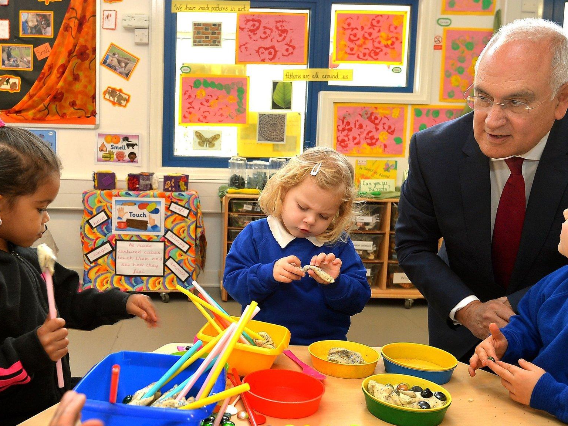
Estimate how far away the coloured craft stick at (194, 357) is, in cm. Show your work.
Edges: (173, 378), (217, 337)
Actual size ≈ 10.5 cm
Size in pixels = √((217 - 173)² + (378 - 337)²) = 60 px
Focal length ≈ 560 px
Depth = focal length × actual size / size in pixels = 560 × 10.5 / 60 = 98.0 cm
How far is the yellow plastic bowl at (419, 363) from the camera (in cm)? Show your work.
Edges: (380, 350), (455, 367)
Actual size ≈ 17.2 cm
Size in pixels = √((455 - 380)² + (367 - 350)²) = 77 px
Depth = focal length × actual size / size in pixels = 560 × 17.2 / 77 = 125.1 cm
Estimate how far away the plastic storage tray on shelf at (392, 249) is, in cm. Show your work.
Edges: (391, 234), (393, 260)
Actual size ≈ 19.4 cm
Size in pixels = √((393 - 391)² + (260 - 234)²) = 26 px
Depth = focal length × actual size / size in pixels = 560 × 19.4 / 26 = 417.8 cm
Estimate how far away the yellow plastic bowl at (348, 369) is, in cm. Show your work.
Edges: (308, 348), (379, 358)
Actual size ≈ 15.4 cm
Size in pixels = √((379 - 308)² + (358 - 348)²) = 72 px
Depth = focal length × actual size / size in pixels = 560 × 15.4 / 72 = 119.8 cm
